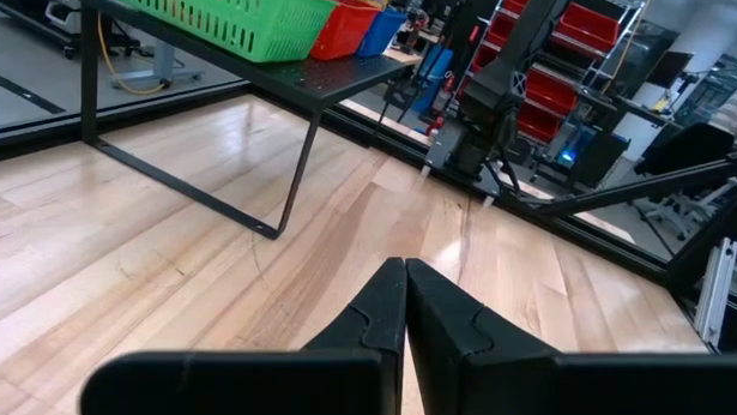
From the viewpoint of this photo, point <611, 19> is 346.6 cm away.
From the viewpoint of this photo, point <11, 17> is 245.1 cm away.
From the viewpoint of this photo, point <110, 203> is 31.4 cm away.
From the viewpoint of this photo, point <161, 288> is 26.5 cm away.
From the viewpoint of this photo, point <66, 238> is 27.0 cm away.
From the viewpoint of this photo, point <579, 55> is 362.2 cm away.
